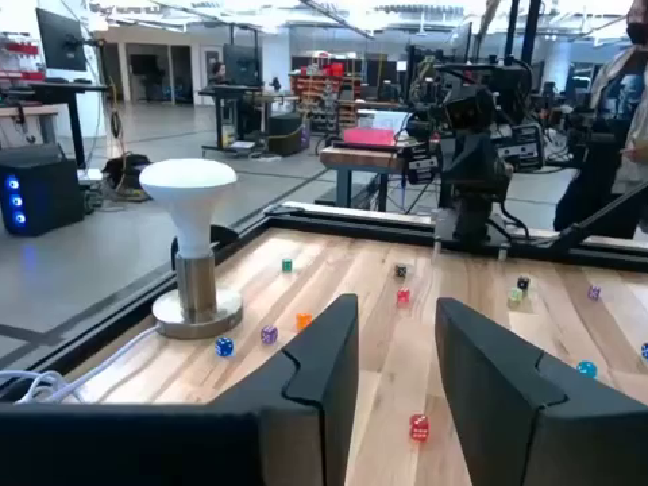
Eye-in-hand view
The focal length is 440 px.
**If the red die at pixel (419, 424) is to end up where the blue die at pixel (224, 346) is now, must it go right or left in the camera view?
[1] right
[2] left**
[2]

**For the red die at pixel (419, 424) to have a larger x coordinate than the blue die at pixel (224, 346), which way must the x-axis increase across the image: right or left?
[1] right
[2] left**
[1]

